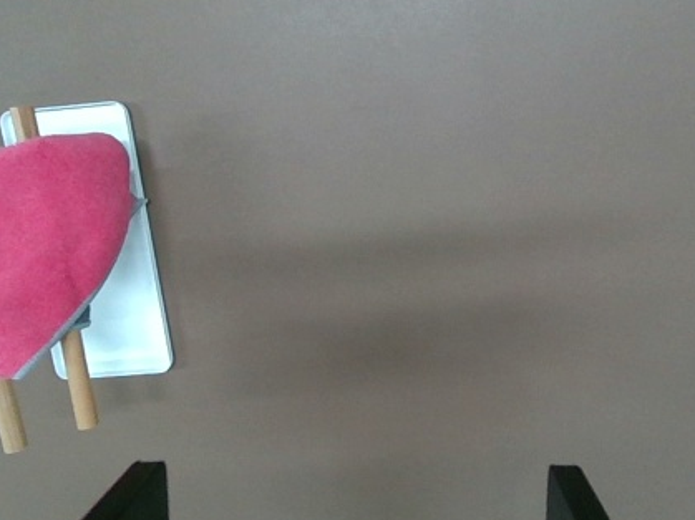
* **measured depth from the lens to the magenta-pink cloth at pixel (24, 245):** 441 mm
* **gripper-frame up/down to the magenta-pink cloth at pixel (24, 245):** Up by 30 mm
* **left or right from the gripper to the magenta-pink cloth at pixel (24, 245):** Left
